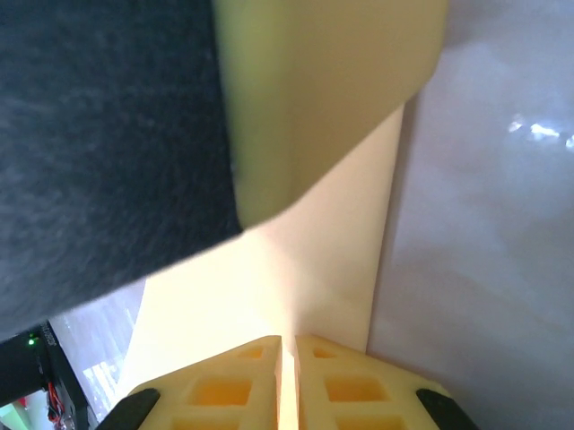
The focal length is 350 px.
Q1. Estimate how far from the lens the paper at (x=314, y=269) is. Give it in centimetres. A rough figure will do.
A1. 9

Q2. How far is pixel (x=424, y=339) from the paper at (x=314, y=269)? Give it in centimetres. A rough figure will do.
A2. 3

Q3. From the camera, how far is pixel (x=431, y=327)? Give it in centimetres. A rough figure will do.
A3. 7

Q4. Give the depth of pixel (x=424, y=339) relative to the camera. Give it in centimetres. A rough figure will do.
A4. 7

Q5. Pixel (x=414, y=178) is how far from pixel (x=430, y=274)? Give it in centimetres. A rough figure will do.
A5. 2

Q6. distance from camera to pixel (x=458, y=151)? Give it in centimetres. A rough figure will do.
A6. 6

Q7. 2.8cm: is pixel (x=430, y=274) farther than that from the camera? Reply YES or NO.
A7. YES

